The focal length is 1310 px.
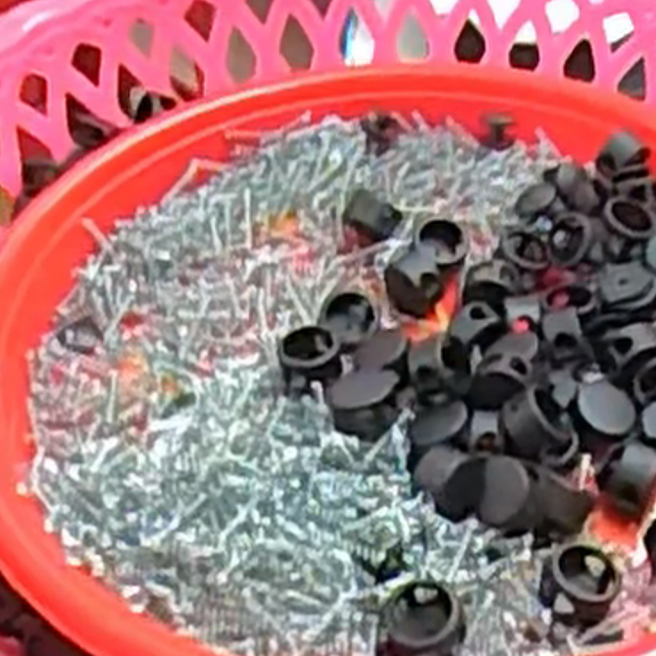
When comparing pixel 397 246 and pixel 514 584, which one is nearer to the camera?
pixel 514 584

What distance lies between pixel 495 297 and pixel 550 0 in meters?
0.130

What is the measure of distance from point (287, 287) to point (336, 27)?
124mm

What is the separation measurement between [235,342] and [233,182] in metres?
0.071

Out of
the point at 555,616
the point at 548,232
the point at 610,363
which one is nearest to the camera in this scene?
the point at 555,616

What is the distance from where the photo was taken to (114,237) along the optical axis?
402mm

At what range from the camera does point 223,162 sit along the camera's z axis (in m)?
0.427

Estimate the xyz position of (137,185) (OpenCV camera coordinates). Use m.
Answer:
(-0.060, -0.045, 0.416)

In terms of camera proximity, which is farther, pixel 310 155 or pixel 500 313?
pixel 310 155

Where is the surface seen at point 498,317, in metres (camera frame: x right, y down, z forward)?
(0.048, -0.003, 0.363)

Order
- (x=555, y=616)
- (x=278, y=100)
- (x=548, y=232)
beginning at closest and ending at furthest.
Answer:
(x=555, y=616) → (x=548, y=232) → (x=278, y=100)

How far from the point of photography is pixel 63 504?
12.81 inches

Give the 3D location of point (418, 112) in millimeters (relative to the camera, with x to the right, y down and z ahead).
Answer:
(30, -72, 436)

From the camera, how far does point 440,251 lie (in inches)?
15.25

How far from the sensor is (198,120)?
431 mm

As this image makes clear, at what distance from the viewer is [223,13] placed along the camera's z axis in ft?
1.452

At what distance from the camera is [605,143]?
0.410 m

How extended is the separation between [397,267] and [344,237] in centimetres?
2.5

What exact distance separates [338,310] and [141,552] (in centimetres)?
10.0

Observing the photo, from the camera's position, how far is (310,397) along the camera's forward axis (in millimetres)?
342

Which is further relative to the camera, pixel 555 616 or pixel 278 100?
pixel 278 100

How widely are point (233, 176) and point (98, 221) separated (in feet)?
0.153

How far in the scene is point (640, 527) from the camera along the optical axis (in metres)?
0.319
